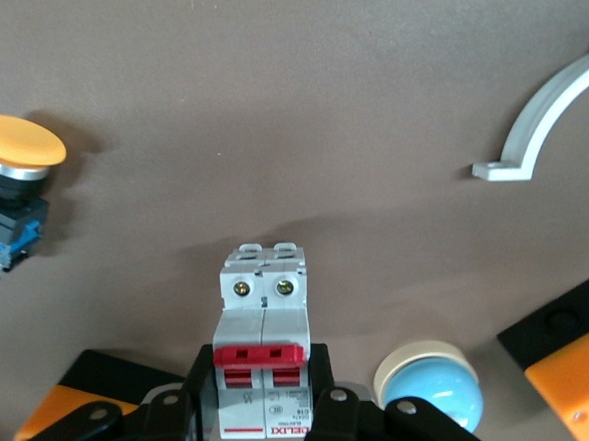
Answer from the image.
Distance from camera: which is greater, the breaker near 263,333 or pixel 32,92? Pixel 32,92, by depth.
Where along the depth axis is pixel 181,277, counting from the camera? 229mm, roughly.
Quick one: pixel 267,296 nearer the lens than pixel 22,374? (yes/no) yes
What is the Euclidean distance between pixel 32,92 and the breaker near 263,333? Around 169mm, point to point.
